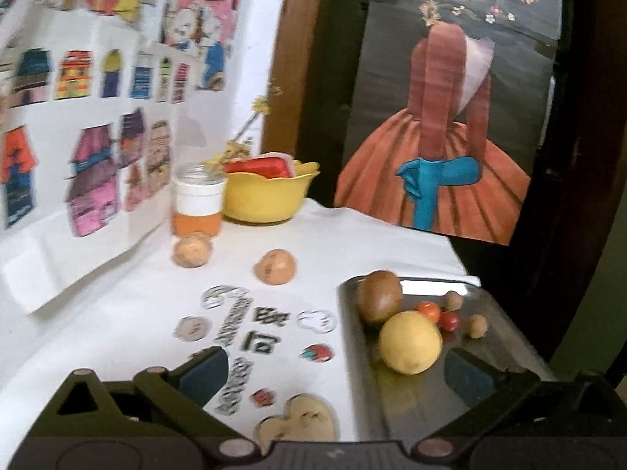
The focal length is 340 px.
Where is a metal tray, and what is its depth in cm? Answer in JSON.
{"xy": [405, 409], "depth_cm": 26.4}
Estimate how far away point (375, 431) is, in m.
0.240
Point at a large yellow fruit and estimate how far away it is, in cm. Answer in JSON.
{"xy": [410, 343], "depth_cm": 28.7}
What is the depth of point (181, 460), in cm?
5.2
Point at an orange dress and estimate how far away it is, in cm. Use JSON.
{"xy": [483, 209], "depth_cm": 97.8}
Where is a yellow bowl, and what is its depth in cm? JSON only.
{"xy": [253, 197], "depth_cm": 53.4}
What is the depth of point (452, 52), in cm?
76.9
